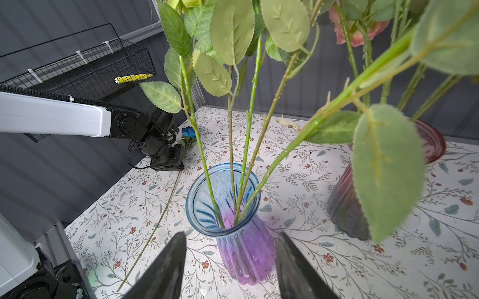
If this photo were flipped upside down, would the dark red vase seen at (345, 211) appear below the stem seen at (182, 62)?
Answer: No
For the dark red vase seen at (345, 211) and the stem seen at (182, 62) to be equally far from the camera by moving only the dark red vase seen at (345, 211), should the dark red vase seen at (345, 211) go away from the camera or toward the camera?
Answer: Toward the camera
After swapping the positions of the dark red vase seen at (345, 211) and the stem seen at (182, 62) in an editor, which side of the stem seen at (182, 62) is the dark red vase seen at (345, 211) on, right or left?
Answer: Left
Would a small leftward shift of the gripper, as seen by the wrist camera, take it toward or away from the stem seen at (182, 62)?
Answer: Toward
